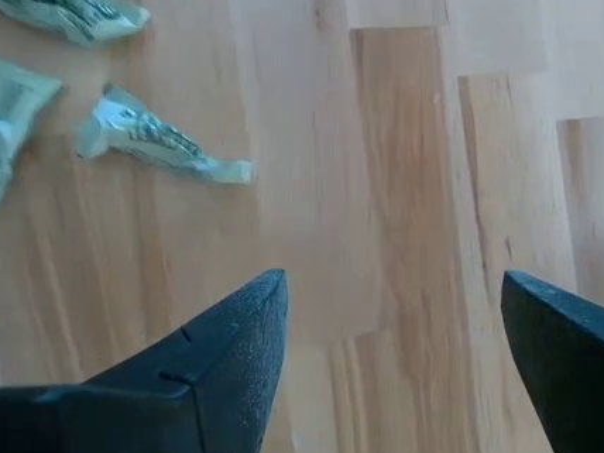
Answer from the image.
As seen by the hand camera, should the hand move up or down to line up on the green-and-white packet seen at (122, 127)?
up
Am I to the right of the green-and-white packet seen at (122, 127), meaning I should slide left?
yes
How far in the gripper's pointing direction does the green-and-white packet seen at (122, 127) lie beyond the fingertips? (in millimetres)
approximately 46 mm
